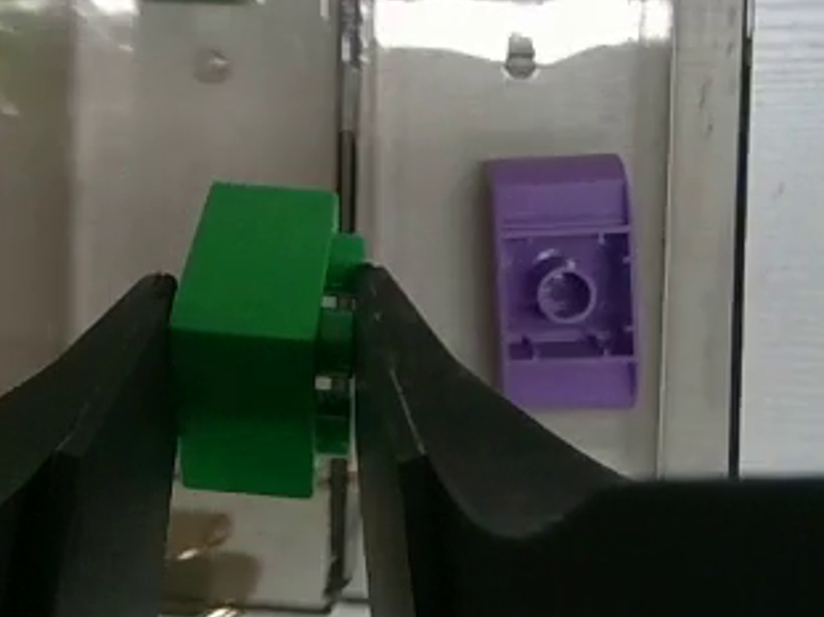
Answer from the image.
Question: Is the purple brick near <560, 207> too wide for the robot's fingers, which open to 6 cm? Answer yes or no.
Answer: No

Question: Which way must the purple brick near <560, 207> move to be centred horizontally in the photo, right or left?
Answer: left

